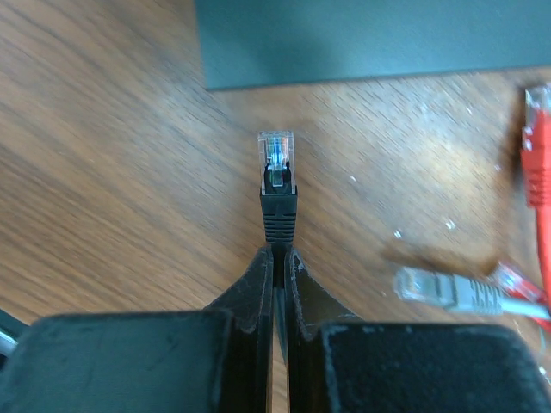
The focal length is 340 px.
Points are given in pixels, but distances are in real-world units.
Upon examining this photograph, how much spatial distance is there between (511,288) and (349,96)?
0.344 ft

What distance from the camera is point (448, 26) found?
0.385 ft

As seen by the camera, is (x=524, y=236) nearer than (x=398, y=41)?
No

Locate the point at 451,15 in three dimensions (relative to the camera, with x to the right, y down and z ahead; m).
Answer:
(0.059, -0.068, 0.116)

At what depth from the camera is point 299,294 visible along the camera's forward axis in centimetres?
9.2

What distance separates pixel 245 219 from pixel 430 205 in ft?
0.256

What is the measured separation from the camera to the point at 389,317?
161 mm

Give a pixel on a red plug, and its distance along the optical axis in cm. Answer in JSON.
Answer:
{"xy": [537, 146], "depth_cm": 11.9}

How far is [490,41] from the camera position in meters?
0.118

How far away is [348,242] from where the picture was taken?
14.8 cm

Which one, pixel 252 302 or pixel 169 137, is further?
pixel 169 137

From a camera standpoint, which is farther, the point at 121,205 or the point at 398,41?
the point at 121,205

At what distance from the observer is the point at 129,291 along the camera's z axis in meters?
0.162

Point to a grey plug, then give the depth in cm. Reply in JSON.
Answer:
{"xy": [435, 288], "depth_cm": 13.4}

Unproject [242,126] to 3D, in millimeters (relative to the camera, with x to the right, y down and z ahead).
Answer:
(-16, -34, 133)

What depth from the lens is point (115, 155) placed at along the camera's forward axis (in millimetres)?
140

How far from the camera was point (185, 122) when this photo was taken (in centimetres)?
13.4

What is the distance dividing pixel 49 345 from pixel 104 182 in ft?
0.417

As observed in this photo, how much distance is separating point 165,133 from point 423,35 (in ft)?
0.338
